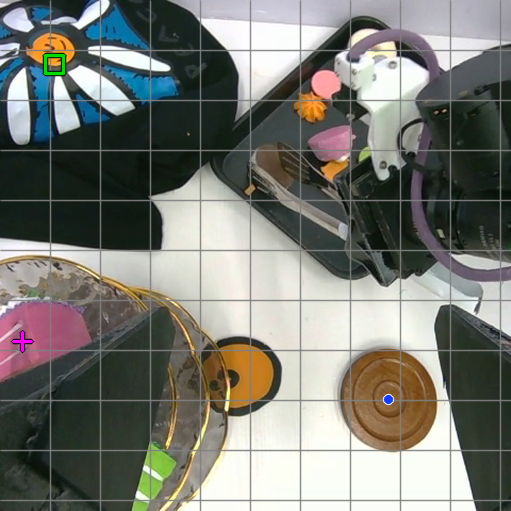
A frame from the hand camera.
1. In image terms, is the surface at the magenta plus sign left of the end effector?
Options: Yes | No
Yes
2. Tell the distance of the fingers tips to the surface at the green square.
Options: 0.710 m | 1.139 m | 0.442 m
0.442 m
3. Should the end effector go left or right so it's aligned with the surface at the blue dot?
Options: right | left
right
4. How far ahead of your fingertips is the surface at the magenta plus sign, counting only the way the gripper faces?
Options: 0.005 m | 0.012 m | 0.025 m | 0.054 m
0.025 m
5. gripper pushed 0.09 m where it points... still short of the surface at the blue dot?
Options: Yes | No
Yes
